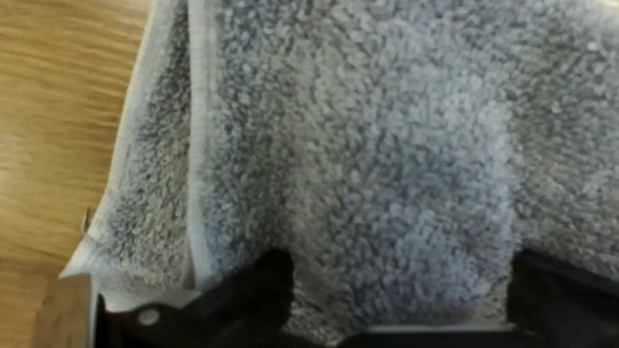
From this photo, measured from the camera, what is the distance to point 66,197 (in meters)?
0.162

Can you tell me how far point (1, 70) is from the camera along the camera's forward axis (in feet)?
0.512

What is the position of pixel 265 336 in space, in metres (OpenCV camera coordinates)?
(-0.009, 0.032, 0.089)

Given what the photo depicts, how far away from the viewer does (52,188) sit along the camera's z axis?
0.161 metres

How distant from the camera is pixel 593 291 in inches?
3.86

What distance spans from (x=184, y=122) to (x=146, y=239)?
0.138 ft

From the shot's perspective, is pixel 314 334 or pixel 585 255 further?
pixel 585 255

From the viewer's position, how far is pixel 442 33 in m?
0.145

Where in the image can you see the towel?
[382, 130]

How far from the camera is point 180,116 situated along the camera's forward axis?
14.6 centimetres

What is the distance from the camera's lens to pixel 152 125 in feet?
0.480

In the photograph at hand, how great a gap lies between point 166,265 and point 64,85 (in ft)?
0.237

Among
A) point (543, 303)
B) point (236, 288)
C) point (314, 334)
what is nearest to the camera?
point (314, 334)

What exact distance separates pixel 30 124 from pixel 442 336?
151mm

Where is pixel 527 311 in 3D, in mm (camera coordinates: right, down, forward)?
(68, 43, 138)

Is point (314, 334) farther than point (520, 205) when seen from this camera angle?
No

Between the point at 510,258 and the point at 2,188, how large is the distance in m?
0.183

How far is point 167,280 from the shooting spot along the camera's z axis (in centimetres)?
15.1
